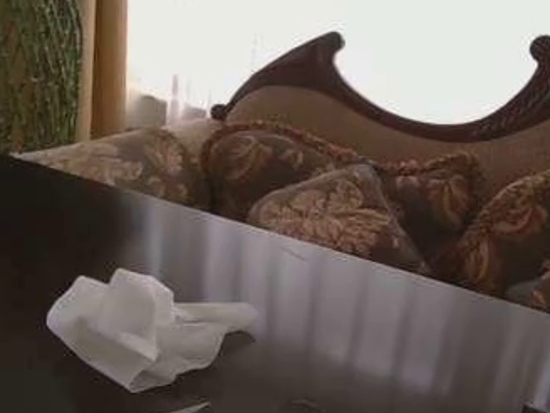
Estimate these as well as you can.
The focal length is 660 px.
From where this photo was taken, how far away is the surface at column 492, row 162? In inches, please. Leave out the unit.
60.7

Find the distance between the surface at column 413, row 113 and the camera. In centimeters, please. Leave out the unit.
228.1

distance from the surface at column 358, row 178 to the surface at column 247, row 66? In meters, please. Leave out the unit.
1.163

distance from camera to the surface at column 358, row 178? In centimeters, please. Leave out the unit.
151.9

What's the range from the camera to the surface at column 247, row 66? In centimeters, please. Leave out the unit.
254.6

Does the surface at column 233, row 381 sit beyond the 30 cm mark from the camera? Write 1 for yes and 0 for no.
1

